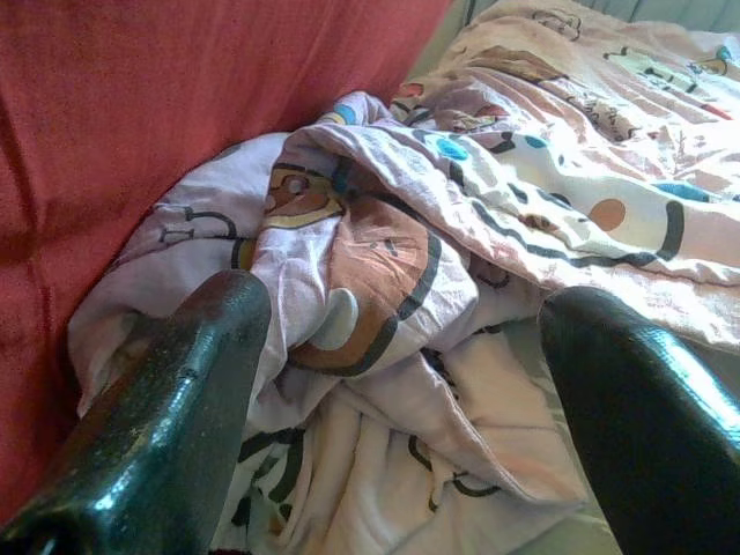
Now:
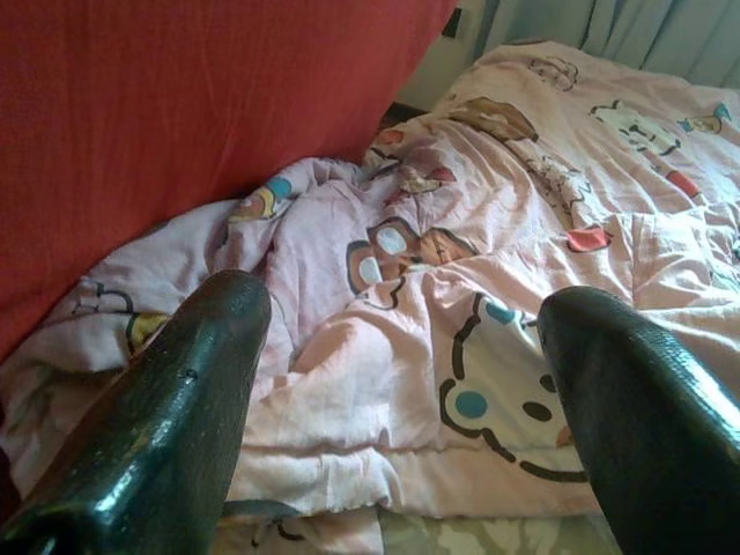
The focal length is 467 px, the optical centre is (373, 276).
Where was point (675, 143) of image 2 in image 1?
[694, 83]
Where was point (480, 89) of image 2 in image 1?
[490, 40]
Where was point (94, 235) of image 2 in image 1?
[186, 134]
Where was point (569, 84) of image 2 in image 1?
[575, 34]
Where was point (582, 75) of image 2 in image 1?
[584, 26]
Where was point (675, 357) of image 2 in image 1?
on the gripper
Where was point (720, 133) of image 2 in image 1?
[726, 74]
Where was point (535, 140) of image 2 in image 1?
[569, 80]
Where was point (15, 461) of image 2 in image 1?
hidden
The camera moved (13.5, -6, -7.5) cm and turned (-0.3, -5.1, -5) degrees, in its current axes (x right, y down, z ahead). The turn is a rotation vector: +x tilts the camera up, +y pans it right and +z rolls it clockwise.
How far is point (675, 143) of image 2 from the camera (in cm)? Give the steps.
Match in image 1: (694, 83)
Lens distortion: small
Corrected for the turn = (694, 83) rotated by (0.3, 5.1, 5) degrees = (778, 99)
Parallax in x = 778 - 675 = 103 px
Pixels from centre = 778 - 373 = 405 px
Depth = (focal length · move right - pixels from centre · move ahead) / parallax = (467 · 13.5 - 405 · (-7.5)) / 103 = (6304.5 - (-3037.5)) / 103 = 9342 / 103 = 90.7 cm
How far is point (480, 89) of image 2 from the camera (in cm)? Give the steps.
Match in image 1: (490, 40)
Lens distortion: small
Corrected for the turn = (490, 40) rotated by (0.3, 5.1, 5) degrees = (557, 43)
Parallax in x = 557 - 480 = 77 px
Pixels from centre = 557 - 373 = 184 px
Depth = (focal length · move right - pixels from centre · move ahead) / parallax = (467 · 13.5 - 184 · (-7.5)) / 77 = (6304.5 - (-1380)) / 77 = 7684.5 / 77 = 99.8 cm
